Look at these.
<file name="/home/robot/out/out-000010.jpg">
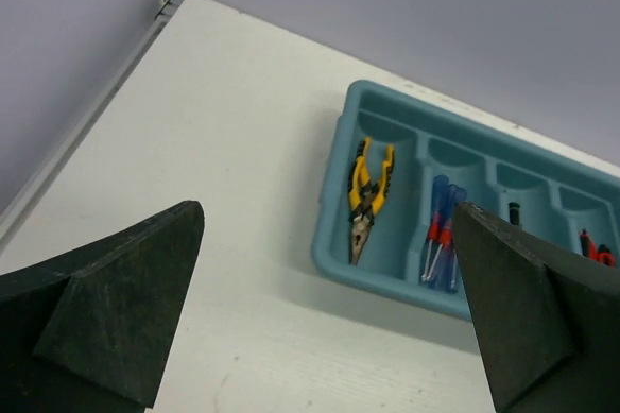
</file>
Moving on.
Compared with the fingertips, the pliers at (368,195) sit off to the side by 4.2 cm to the right.
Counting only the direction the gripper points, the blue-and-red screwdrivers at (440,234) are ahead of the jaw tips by 20.3 cm.
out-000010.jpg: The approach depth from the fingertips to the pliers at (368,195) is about 24.5 cm.
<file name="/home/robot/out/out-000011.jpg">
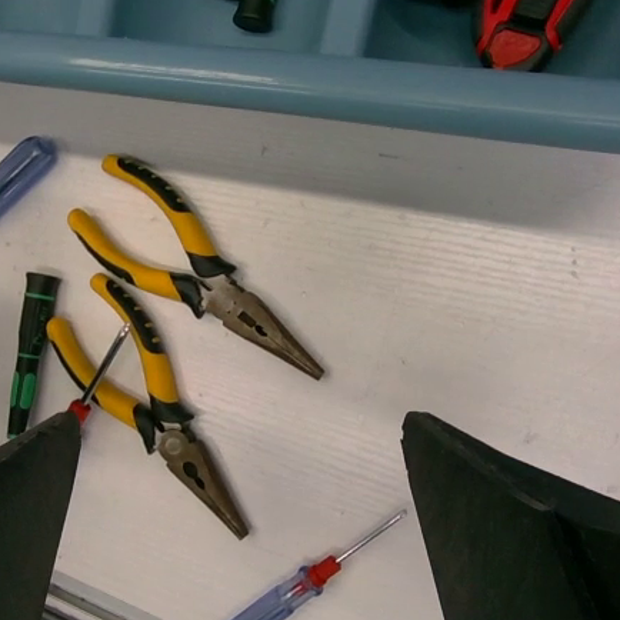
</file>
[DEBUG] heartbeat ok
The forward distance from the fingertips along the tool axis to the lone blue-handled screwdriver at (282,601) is 0.8 cm.
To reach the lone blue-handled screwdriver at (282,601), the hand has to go right.
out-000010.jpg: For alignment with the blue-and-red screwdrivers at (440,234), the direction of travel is right.
